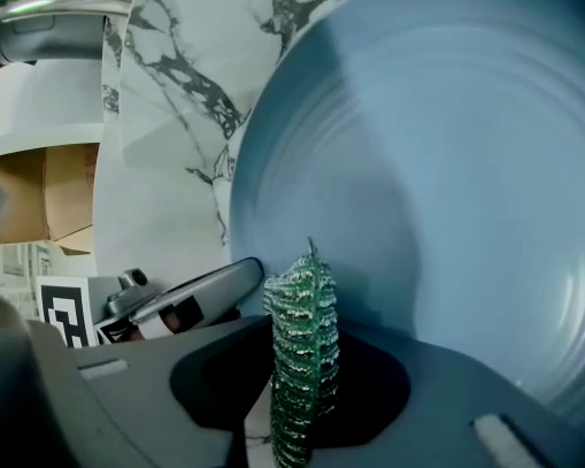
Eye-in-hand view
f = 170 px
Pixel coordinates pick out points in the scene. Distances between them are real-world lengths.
(1) Between pixel <256, 160> and pixel <332, 71>, what's the distance?
Solution: roughly 7.5 cm
(2) Note to self: check how much farther pixel <256, 160> is from the camera than pixel <332, 71>.
Solution: Depth difference is 4.8 cm.
(3) Is pixel <220, 79> at less than 20 cm from the camera?
Solution: yes
(4) What's the spatial distance between pixel <229, 191> and pixel <220, 79>?
Solution: About 12.8 cm.
(5) Which is closer to the camera if you compare pixel <174, 189> and pixel <263, 171>?
Solution: Pretty sure it's pixel <263, 171>.
(6) Which sits in front relative to the camera, pixel <229, 191> or pixel <290, 254>?
Solution: Pixel <290, 254> is closest.
